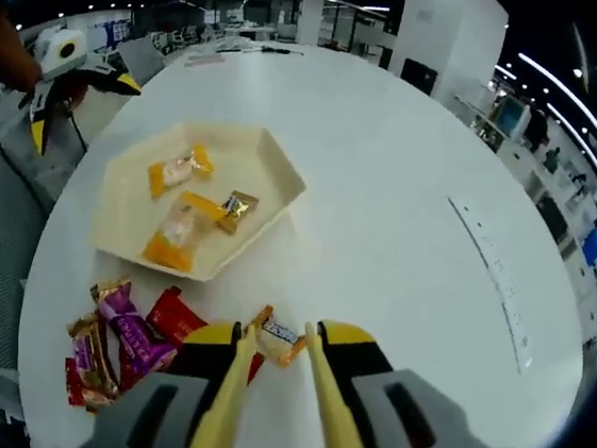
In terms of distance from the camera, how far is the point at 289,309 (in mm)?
160

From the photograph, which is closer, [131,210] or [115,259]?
[115,259]

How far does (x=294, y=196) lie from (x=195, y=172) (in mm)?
113

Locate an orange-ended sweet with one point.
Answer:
(277, 335)

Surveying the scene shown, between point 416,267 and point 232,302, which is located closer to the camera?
point 232,302

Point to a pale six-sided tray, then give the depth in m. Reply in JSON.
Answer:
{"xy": [269, 166], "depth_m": 0.236}

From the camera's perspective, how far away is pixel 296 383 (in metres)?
0.126

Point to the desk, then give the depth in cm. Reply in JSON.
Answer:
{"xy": [391, 166], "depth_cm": 31.1}

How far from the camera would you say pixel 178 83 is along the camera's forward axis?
0.443 m

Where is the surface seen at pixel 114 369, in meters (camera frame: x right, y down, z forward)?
(-0.133, 0.110, 0.095)

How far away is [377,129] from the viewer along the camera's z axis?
1.285 feet

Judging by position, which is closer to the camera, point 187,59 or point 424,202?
point 424,202

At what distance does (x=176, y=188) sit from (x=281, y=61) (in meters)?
0.771

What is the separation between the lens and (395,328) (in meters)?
0.162

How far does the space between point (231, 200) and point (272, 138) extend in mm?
90

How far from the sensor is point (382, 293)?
18.1 centimetres

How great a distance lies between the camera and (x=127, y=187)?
0.195 m

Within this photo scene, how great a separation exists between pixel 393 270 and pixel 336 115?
323 millimetres

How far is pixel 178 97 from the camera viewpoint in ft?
1.237

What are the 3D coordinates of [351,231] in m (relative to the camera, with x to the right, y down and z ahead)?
(0.053, 0.007, 0.218)
